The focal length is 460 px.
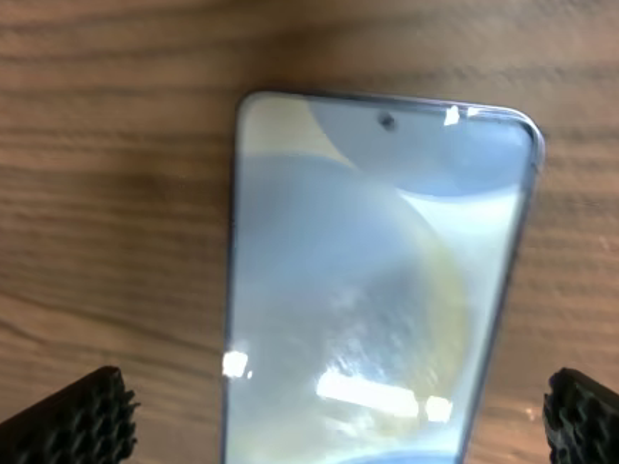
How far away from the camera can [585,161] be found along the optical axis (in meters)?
0.121

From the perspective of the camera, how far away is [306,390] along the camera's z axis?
0.150 m

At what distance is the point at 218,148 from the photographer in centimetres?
13.0

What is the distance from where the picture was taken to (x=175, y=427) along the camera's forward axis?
0.162 metres

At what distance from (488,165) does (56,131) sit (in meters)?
0.122

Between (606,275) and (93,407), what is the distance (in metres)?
0.134

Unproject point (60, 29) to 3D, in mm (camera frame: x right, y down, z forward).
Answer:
(-66, -54, 125)

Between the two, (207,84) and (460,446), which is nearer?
(207,84)

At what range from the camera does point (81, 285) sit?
0.481 feet

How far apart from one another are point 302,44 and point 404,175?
44 mm

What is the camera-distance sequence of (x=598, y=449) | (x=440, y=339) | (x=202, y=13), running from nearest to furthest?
1. (x=598, y=449)
2. (x=202, y=13)
3. (x=440, y=339)

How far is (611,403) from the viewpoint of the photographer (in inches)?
2.91

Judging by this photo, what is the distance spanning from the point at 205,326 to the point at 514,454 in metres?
0.111

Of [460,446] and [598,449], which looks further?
[460,446]

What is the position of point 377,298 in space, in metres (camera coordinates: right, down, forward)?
(0.021, 0.020, 0.139)

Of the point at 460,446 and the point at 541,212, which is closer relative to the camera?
the point at 541,212

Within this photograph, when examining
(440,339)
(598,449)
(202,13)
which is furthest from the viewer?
(440,339)

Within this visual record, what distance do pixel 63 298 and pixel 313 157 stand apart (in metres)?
0.092

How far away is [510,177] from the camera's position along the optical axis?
12.4 cm

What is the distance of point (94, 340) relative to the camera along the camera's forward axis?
0.500ft

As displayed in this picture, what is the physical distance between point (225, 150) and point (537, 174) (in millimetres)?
86

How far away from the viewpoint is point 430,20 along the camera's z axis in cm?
11.5

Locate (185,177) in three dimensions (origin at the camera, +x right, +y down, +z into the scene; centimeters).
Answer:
(-3.5, -1.6, 13.3)
